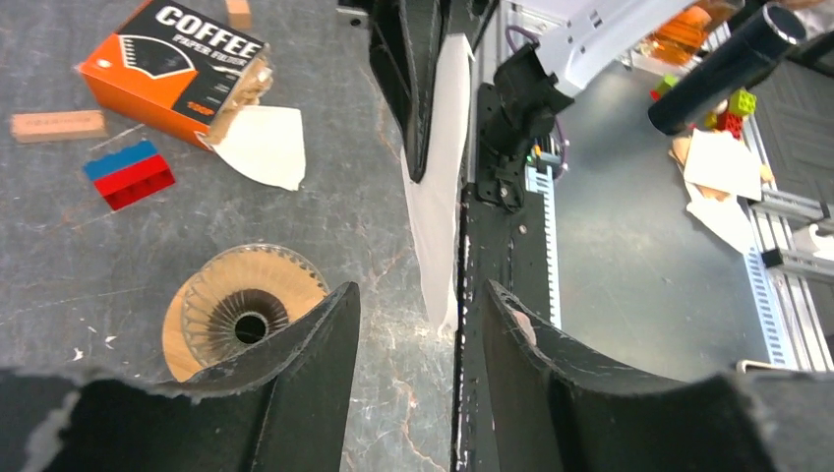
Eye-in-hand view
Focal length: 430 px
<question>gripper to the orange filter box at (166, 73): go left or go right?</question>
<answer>left</answer>
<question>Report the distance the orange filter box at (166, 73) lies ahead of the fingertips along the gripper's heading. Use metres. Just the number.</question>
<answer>0.328</answer>
